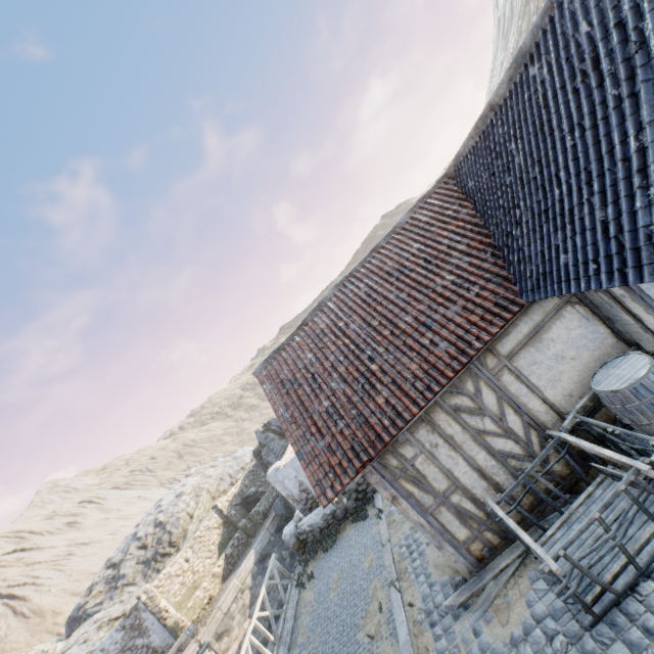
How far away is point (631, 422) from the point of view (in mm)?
5371

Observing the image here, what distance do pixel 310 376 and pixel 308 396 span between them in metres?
0.55

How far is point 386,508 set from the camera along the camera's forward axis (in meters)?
10.7

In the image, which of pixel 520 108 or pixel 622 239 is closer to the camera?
pixel 622 239

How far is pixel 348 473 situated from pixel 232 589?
628 inches

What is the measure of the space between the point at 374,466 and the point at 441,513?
1.53 metres

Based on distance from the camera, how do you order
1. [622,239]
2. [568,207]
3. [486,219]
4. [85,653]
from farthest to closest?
1. [85,653]
2. [486,219]
3. [568,207]
4. [622,239]

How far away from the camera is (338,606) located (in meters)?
8.74

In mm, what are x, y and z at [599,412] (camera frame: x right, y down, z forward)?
(5023, 1574, 6031)

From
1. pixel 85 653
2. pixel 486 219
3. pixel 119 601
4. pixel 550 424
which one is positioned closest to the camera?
pixel 550 424

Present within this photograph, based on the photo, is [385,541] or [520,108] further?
[385,541]

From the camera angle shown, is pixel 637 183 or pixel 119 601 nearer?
pixel 637 183

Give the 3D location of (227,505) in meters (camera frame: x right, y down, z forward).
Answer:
(-6.89, 12.34, 22.62)

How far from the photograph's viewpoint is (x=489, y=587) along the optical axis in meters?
5.72

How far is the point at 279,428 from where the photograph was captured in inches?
934

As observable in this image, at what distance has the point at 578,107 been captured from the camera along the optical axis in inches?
167

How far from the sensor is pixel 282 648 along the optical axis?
9.19 metres

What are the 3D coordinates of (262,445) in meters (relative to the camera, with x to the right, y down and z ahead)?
(-4.82, 8.78, 24.31)

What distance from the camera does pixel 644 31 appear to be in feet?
10.9

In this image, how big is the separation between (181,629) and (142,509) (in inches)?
2693

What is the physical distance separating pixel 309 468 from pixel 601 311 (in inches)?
251

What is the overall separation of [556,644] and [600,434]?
3098 millimetres

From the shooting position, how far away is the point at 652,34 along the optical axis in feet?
10.5
